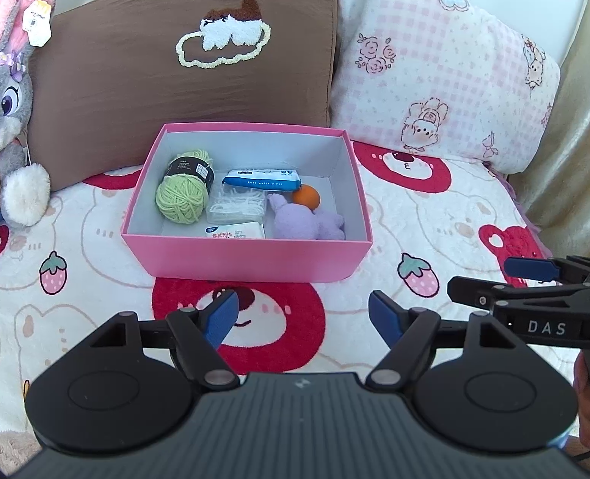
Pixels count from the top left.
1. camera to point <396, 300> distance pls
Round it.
Somewhere near 38 centimeters.
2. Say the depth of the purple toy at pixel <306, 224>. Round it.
Estimated at 39 centimeters.
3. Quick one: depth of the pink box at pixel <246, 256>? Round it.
Looks like 31 centimeters.
